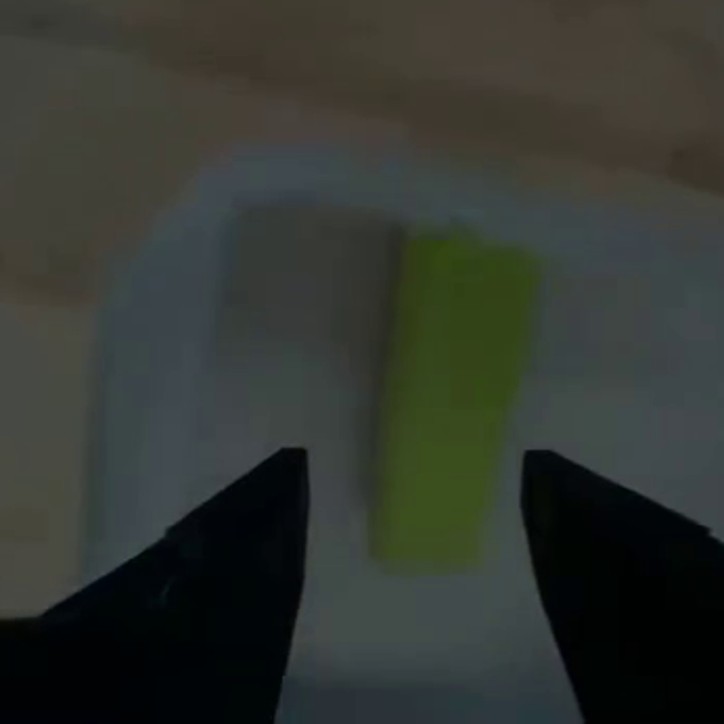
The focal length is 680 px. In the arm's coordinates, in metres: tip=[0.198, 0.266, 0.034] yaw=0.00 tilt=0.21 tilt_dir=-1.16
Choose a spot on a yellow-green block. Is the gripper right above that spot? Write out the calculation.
Yellow-green block: at (459, 350)
Going straight down, the gripper lands at: (392, 351)
Offset right in the image ≈ 0.014 m
Offset up in the image ≈ -0.001 m
Image right, in the arm's axes = (cos(yaw), sin(yaw)) = (cos(0.00), sin(0.00)) = (1.000, 0.000)
Image up, in the arm's axes = (-sin(yaw), cos(yaw)) = (0.000, 1.000)
Move = offset right × image right + offset up × image up = 0.014 × (1.000, 0.000) + (-0.001) × (0.000, 1.000) = (0.014, -0.001) m
Target = tip + move = (0.198, 0.266) + (0.014, -0.001) = (0.212, 0.265) m
Length of the move = √(0.014² + (-0.001)²) = 0.014 m
Lined up (within 0.02 m)? 0.014 < 0.02, so yes
